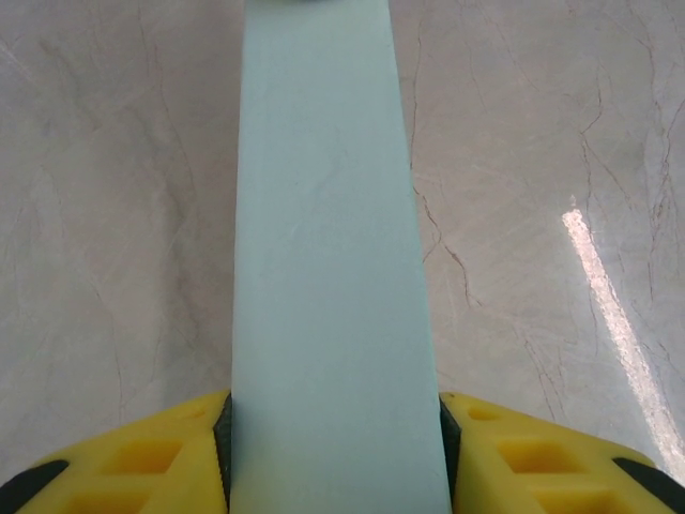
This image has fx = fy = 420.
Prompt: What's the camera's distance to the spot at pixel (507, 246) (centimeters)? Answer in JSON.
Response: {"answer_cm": 18.8}

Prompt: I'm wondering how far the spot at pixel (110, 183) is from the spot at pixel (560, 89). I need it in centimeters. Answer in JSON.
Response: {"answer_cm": 24.3}

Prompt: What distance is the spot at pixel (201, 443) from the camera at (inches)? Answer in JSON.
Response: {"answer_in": 2.7}

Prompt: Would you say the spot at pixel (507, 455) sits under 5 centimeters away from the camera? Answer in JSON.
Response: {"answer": false}

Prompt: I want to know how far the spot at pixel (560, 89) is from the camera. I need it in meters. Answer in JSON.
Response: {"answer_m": 0.211}

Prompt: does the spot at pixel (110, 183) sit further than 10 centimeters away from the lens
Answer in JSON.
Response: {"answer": true}

